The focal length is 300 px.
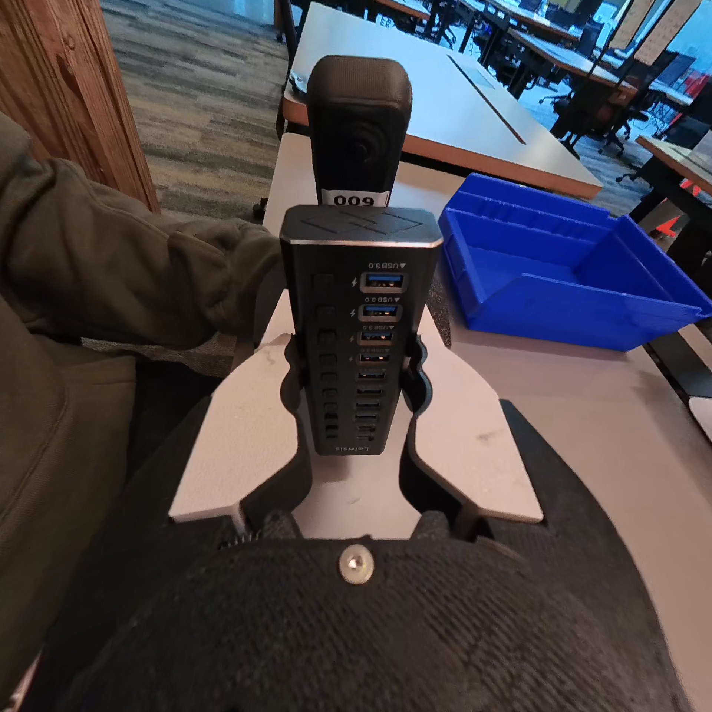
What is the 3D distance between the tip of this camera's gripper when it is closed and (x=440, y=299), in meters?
0.06

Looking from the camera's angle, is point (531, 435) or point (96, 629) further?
point (531, 435)

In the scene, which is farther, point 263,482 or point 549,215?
point 549,215

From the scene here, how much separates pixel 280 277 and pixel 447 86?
1145mm

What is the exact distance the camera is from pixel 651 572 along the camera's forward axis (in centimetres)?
26.4

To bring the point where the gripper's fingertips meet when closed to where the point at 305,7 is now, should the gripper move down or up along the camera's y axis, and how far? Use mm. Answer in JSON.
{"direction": "up", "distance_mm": 2908}

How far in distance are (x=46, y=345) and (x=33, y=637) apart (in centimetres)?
20.3

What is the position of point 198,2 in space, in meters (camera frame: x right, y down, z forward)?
(-1.890, -4.245, 3.586)

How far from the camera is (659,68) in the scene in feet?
8.46

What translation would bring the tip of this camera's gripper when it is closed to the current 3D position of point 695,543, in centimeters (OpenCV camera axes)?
(32.9, 19.0, 14.6)

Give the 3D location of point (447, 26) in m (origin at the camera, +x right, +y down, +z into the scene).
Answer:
(1.246, -4.516, 4.090)

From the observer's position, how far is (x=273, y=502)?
6.8cm

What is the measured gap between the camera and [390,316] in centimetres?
11.4

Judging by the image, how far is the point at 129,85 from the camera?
2.04 meters

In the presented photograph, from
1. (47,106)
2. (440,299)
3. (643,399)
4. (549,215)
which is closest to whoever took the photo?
(440,299)

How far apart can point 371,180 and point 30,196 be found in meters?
0.27

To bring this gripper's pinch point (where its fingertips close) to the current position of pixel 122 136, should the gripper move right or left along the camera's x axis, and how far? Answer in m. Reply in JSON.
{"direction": "left", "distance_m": 0.481}

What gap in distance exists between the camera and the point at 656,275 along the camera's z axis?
42.1 cm

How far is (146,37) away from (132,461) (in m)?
4.02

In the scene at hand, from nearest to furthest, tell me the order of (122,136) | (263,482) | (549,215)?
(263,482), (549,215), (122,136)

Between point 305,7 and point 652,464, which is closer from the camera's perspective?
point 652,464

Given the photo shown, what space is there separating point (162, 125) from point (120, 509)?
258.7 cm

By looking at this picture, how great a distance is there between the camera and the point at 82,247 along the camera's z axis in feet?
0.77

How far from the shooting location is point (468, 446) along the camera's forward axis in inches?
2.98

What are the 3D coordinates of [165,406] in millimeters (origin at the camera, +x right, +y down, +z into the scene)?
(-185, 49, 290)

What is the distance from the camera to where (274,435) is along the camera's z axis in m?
0.08

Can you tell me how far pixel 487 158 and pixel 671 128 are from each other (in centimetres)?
443.0
